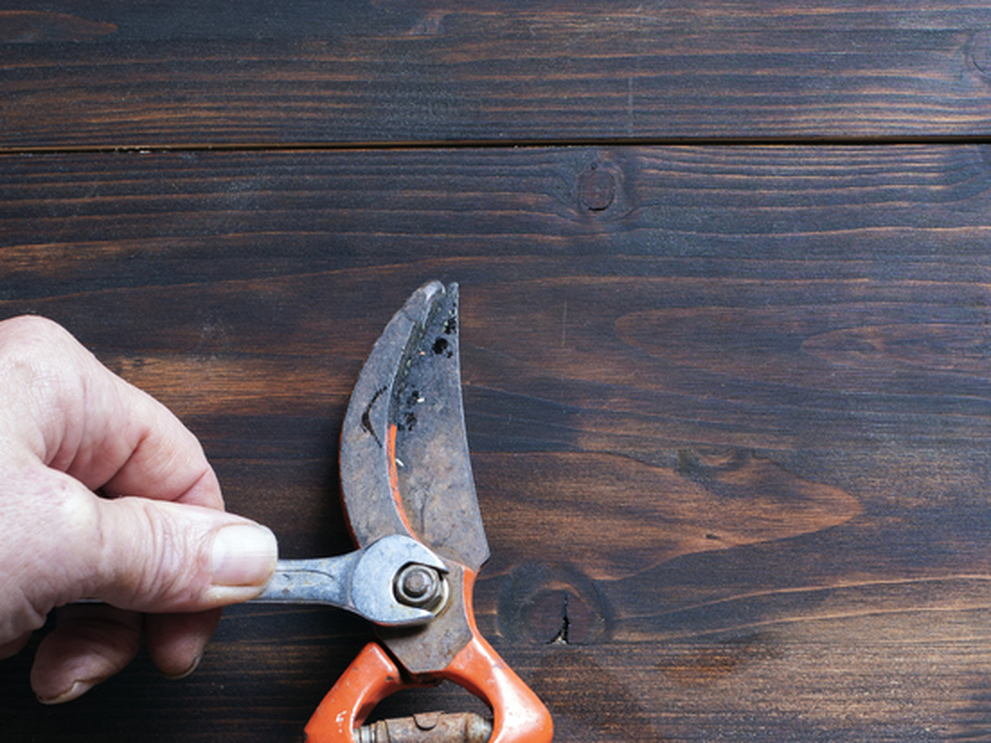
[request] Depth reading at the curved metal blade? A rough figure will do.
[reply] 36 centimeters
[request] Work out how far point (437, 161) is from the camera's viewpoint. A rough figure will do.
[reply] 38 centimeters
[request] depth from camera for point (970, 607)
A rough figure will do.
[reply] 38 centimeters
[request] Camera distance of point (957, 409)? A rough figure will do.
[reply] 38 centimeters
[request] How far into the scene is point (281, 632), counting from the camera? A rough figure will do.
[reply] 38 centimeters
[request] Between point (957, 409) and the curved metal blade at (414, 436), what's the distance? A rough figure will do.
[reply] 13 centimeters
